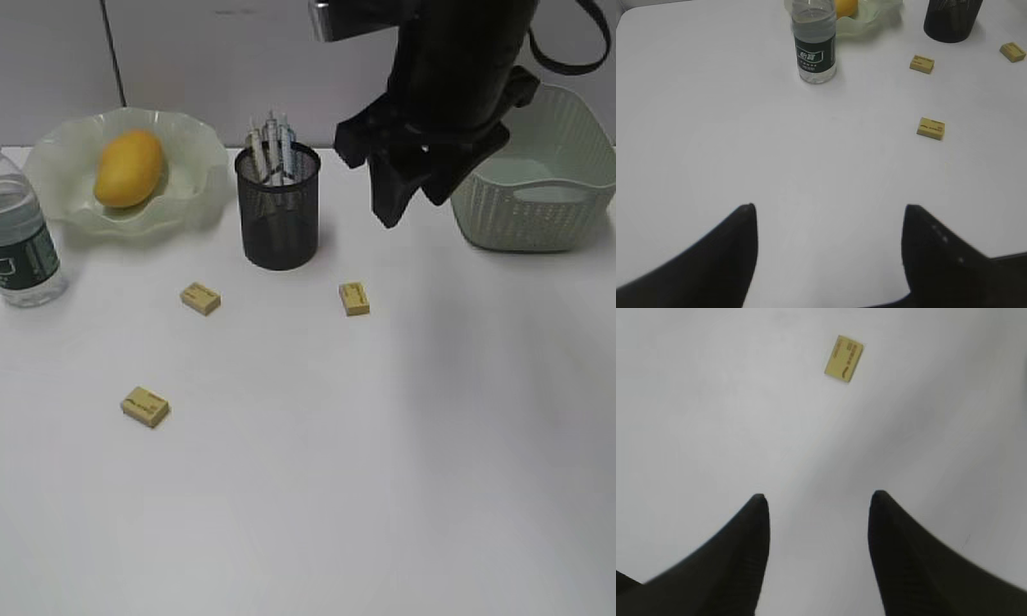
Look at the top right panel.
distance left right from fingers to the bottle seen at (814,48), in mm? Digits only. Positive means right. -14
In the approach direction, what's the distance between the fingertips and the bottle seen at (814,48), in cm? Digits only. 34.8
